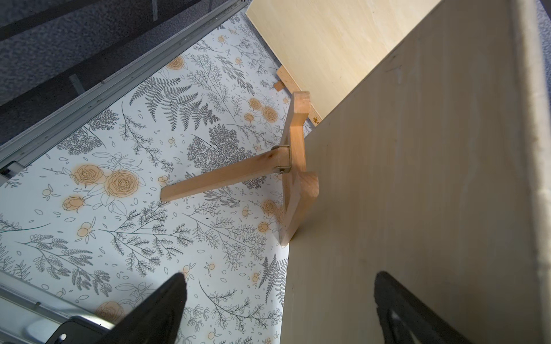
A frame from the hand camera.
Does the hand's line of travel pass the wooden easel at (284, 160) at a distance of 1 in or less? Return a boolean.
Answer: True
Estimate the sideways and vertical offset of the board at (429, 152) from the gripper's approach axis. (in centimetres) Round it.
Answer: 8 cm to the right; 5 cm up
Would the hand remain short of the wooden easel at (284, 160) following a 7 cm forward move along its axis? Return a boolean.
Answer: True
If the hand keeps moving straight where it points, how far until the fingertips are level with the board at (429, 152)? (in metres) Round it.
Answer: 0.04 m
